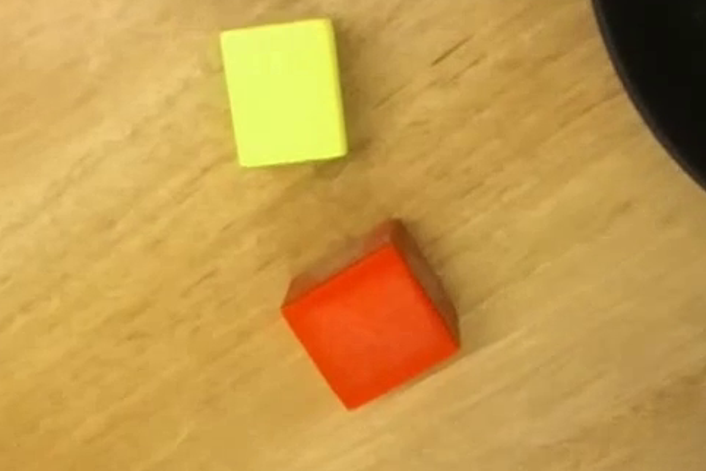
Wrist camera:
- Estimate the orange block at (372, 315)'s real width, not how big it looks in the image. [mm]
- 40 millimeters
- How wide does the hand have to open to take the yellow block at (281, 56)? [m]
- 0.028 meters
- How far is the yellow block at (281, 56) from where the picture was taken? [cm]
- 26.6 centimeters
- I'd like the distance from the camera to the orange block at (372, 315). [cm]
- 28.9 centimeters
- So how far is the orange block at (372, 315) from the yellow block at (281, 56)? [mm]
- 70 millimeters
